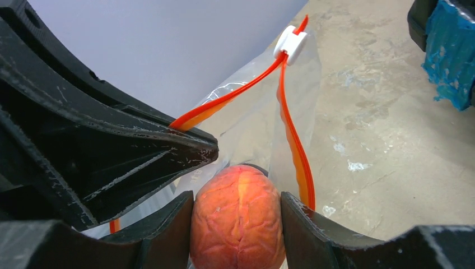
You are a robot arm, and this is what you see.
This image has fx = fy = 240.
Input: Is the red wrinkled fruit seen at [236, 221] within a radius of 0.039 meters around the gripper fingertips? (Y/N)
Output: Y.
